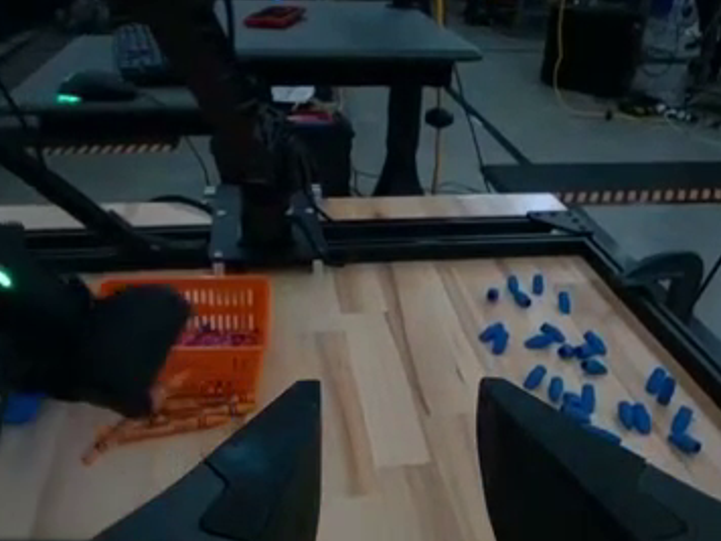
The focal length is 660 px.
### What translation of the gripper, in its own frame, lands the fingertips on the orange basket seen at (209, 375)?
Left: 0.108m / down: 0.188m / forward: 0.369m.

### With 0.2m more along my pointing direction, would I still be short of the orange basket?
Yes.

